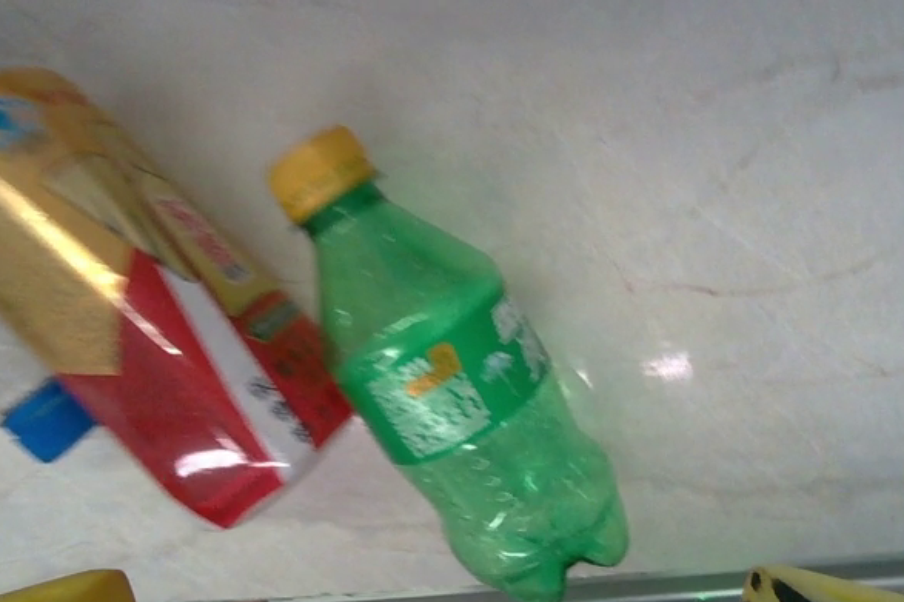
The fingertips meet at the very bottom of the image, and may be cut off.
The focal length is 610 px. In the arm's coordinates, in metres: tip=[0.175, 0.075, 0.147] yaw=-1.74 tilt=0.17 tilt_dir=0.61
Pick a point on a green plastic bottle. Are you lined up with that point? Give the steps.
Green plastic bottle: pixel (458, 407)
Where the gripper would land: (468, 403)
Error right in the image ≈ -0.003 m
Error up in the image ≈ -0.001 m
Image right, in the arm's axes = (cos(yaw), sin(yaw)) = (cos(-1.74), sin(-1.74)) = (-0.168, -0.986)
Image up, in the arm's axes = (-sin(yaw), cos(yaw)) = (0.986, -0.168)
Move = error right × image right + error up × image up = -0.003 × (-0.168, -0.986) + (-0.001) × (0.986, -0.168) = (0.000, 0.003) m
Target = tip + move = (0.175, 0.075) + (0.000, 0.003) = (0.175, 0.078) m
Length of the move = √(0.000² + 0.003²) = 0.003 m
Lined up (within 0.02 m)? 0.003 < 0.02, so yes
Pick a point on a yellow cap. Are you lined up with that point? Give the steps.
Yellow cap: pixel (322, 170)
Where the gripper would land: (468, 403)
Error right in the image ≈ -0.041 m
Error up in the image ≈ 0.062 m
Image right, in the arm's axes = (cos(yaw), sin(yaw)) = (cos(-1.74), sin(-1.74)) = (-0.168, -0.986)
Image up, in the arm's axes = (-sin(yaw), cos(yaw)) = (0.986, -0.168)
Move = error right × image right + error up × image up = -0.041 × (-0.168, -0.986) + 0.062 × (0.986, -0.168) = (0.068, 0.030) m
Target = tip + move = (0.175, 0.075) + (0.068, 0.030) = (0.243, 0.105) m
Length of the move = √(0.068² + 0.030²) = 0.074 m
Lined up (within 0.02 m)? 0.074 ≥ 0.02, so no
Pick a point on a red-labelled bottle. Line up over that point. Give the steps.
Red-labelled bottle: pixel (190, 370)
Where the gripper would land: (468, 403)
Error right in the image ≈ -0.079 m
Error up in the image ≈ 0.009 m
Image right, in the arm's axes = (cos(yaw), sin(yaw)) = (cos(-1.74), sin(-1.74)) = (-0.168, -0.986)
Image up, in the arm's axes = (-sin(yaw), cos(yaw)) = (0.986, -0.168)
Move = error right × image right + error up × image up = -0.079 × (-0.168, -0.986) + 0.009 × (0.986, -0.168) = (0.022, 0.076) m
Target = tip + move = (0.175, 0.075) + (0.022, 0.076) = (0.197, 0.151) m
Length of the move = √(0.022² + 0.076²) = 0.079 m
Lined up to begin with (within 0.02 m)? 0.079 ≥ 0.02, so no
